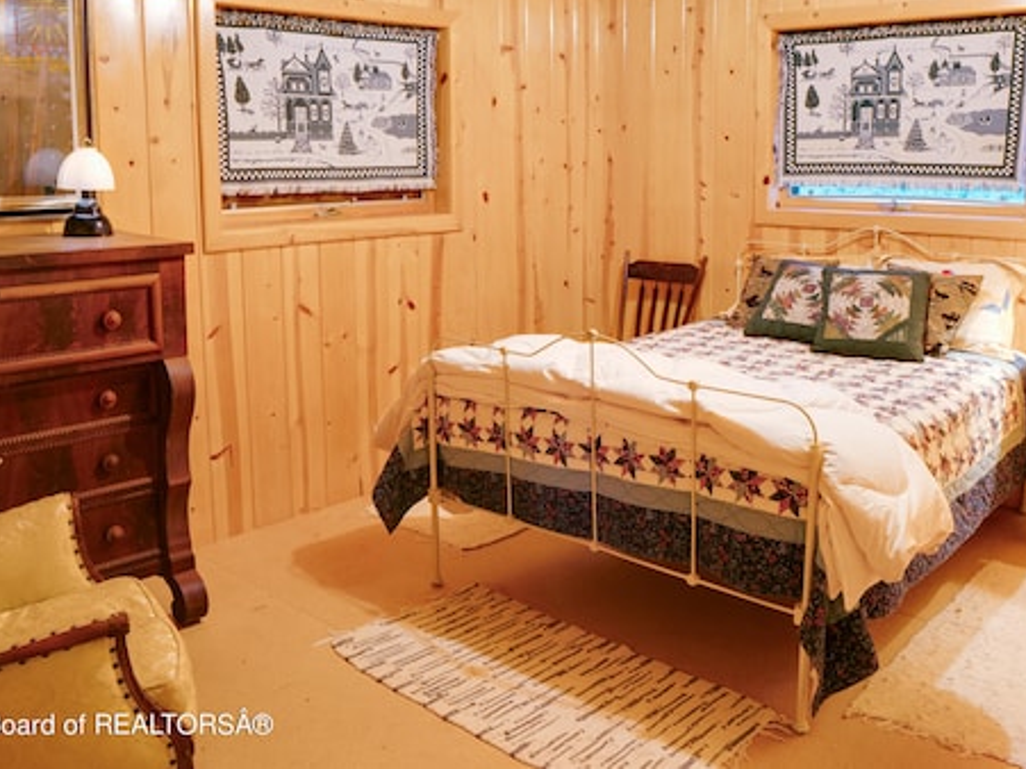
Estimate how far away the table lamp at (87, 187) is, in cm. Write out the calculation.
Opposite edges: (87, 143), (86, 237)
Actual size ≈ 27.9 cm
Size in the image = √((87 - 86)² + (237 - 143)²) = 94 px
Focal length ≈ 1050 px
Depth = focal length × actual size / size in the image = 1050 × 27.9 / 94 = 311.6 cm
